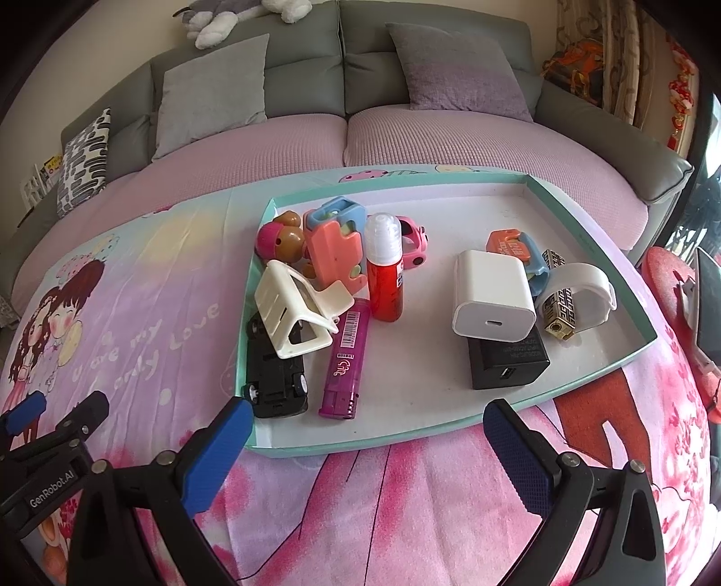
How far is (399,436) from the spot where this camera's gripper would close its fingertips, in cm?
2.9

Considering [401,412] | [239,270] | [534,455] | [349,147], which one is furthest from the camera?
[349,147]

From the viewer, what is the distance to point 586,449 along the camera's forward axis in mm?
117

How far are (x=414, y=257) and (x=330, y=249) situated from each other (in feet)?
0.24

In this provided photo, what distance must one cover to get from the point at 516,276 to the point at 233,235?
26.6 cm

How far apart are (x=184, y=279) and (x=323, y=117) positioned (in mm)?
690

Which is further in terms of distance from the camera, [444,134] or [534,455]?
[444,134]

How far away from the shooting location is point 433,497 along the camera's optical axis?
4.72 inches

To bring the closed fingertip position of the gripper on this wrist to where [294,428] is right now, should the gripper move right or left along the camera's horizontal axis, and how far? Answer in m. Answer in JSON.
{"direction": "left", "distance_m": 0.042}

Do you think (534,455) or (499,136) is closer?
(534,455)

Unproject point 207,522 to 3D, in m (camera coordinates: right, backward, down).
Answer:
(-0.094, -0.111, 0.121)

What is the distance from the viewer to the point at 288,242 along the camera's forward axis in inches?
7.55

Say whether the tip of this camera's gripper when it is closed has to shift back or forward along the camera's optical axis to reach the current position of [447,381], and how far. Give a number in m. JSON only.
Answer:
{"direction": "forward", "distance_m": 0.028}

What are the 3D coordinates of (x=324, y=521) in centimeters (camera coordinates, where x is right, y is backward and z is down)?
(-2.2, -11.6, 10.6)

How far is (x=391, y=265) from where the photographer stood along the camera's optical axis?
14.3 centimetres

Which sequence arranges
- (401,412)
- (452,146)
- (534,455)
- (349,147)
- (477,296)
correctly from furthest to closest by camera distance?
(349,147), (452,146), (401,412), (477,296), (534,455)

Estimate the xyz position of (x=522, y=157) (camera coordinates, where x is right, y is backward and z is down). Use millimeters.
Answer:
(295, -397, -303)

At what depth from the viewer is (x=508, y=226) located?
0.24 m

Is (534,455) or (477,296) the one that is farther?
(477,296)

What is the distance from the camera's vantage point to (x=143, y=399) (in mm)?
160

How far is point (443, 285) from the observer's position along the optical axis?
199 millimetres

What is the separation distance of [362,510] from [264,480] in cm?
5.8

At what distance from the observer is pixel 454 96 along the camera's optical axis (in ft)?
1.83

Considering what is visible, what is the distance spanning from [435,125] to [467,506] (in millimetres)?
605

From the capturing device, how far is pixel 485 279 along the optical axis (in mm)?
129

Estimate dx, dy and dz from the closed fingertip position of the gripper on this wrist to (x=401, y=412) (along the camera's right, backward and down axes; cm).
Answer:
(1.9, -2.0, 1.7)

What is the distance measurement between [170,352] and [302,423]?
132mm
